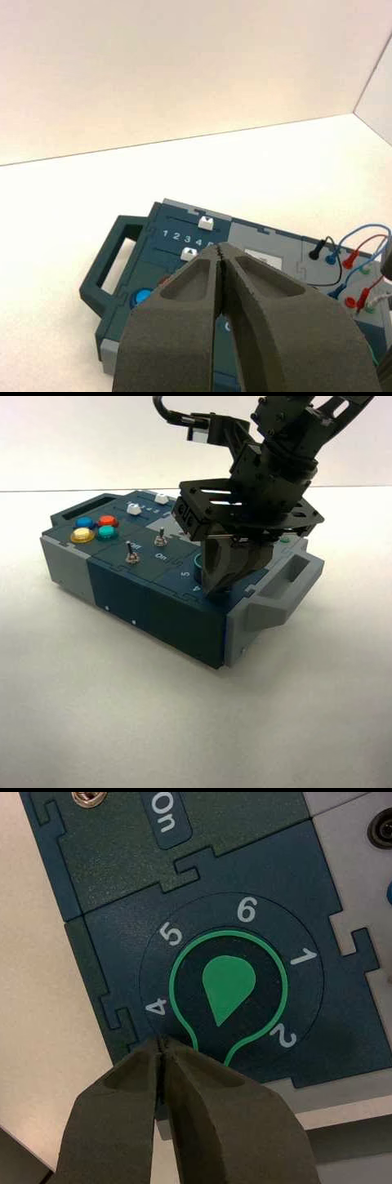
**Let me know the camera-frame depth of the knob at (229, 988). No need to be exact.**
approximately 14 centimetres

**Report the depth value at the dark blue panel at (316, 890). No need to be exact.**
approximately 14 centimetres

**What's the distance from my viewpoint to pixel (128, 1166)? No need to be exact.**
approximately 7 centimetres

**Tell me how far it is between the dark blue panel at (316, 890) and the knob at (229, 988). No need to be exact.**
approximately 5 centimetres

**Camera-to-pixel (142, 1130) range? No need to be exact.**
approximately 7 centimetres

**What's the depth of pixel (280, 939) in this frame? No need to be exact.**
approximately 15 centimetres

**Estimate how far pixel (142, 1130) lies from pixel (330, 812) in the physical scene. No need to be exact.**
approximately 13 centimetres

